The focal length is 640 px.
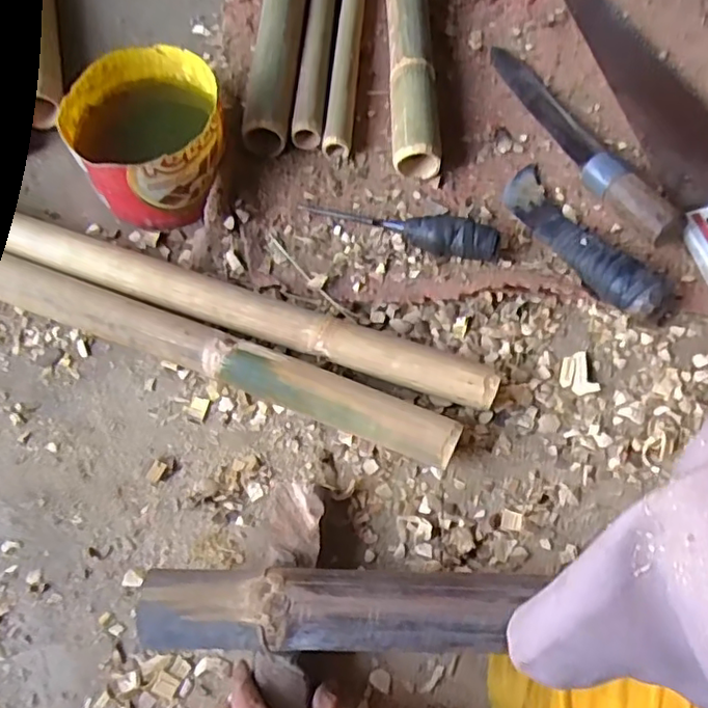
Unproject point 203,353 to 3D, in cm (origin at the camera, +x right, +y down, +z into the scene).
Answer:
(-12.8, 0.0, 54.9)

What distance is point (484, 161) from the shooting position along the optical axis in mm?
677

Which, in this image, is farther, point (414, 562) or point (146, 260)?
point (146, 260)

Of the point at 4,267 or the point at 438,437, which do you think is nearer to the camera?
the point at 438,437

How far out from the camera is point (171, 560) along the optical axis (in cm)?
51.3

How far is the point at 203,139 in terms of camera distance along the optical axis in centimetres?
59.5

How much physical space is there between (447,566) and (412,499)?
5.9cm

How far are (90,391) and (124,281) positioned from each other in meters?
0.103

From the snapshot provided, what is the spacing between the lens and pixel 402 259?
0.628 meters

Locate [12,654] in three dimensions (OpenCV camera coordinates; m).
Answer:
(-0.253, 0.223, 0.477)

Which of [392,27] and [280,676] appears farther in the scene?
[392,27]

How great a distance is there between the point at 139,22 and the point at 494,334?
60.5 centimetres

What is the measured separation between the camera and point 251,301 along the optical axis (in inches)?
22.37

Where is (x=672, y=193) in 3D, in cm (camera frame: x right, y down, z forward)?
(31.3, -15.8, 63.2)

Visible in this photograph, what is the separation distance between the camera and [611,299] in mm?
585

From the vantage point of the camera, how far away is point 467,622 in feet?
1.388

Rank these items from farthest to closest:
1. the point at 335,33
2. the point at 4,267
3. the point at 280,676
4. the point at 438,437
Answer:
the point at 335,33
the point at 4,267
the point at 438,437
the point at 280,676

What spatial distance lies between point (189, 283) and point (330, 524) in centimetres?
24.4

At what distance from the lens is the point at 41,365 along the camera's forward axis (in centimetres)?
58.7

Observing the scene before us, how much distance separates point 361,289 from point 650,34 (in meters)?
0.478

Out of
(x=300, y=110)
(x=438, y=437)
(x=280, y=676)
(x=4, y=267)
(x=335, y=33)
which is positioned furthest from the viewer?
(x=335, y=33)

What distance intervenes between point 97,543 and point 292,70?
503 millimetres

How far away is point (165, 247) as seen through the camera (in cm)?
64.0
